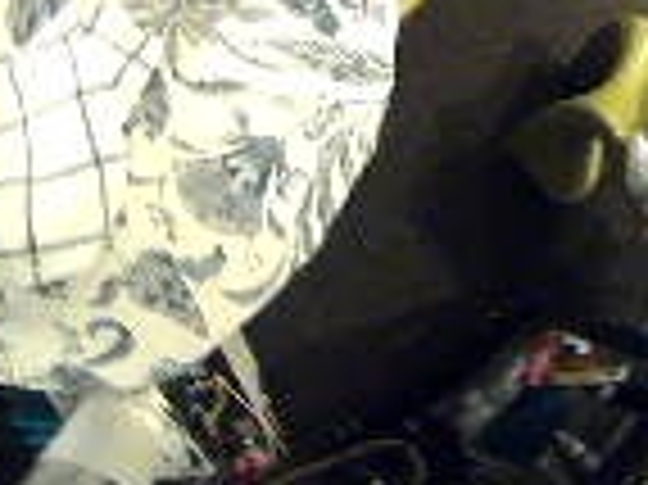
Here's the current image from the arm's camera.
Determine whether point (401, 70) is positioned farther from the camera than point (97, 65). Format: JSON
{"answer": true}
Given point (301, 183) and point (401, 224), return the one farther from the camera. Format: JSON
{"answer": "point (401, 224)"}
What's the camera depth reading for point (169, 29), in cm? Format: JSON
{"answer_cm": 22.0}
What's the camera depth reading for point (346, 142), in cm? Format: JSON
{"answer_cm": 27.3}
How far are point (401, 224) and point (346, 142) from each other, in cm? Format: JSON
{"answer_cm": 98.1}
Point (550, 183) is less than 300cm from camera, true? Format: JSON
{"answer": true}
